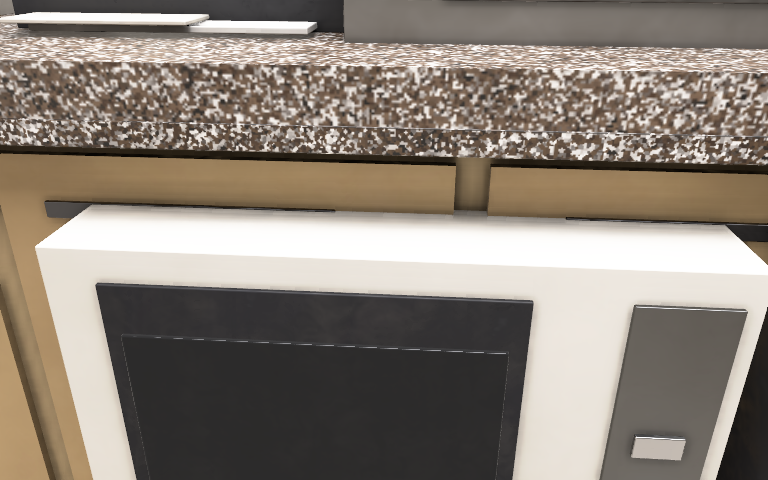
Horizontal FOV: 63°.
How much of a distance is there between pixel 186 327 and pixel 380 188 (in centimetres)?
26.6

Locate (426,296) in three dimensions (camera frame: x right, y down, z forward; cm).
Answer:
(4.4, 5.8, 64.5)

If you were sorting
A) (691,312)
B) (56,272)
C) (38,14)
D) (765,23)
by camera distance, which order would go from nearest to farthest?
(691,312), (56,272), (765,23), (38,14)

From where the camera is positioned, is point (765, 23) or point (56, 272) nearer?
point (56, 272)

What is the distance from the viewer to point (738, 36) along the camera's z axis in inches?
28.91

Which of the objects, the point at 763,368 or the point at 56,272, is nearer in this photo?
the point at 56,272

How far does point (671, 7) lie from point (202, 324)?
0.641 m

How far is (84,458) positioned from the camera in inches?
37.38

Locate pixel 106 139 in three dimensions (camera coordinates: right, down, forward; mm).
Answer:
(-294, -106, 664)

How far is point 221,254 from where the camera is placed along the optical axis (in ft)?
2.112

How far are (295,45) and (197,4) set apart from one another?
21.0 centimetres

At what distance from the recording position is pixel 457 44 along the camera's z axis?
0.761 meters

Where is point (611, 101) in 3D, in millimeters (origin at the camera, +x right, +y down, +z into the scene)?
(221, -135, 610)

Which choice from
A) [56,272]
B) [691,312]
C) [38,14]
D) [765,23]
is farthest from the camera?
[38,14]

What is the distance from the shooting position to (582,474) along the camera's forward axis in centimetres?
73.0

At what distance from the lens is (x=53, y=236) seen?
679 millimetres

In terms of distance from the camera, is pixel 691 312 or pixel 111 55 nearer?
pixel 691 312

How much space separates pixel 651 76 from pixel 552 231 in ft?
0.623

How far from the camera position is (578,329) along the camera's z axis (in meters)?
0.650

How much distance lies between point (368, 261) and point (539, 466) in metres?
0.326

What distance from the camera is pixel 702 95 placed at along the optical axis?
1.973 feet

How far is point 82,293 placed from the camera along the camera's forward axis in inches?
26.62

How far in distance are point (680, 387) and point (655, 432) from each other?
0.209 ft
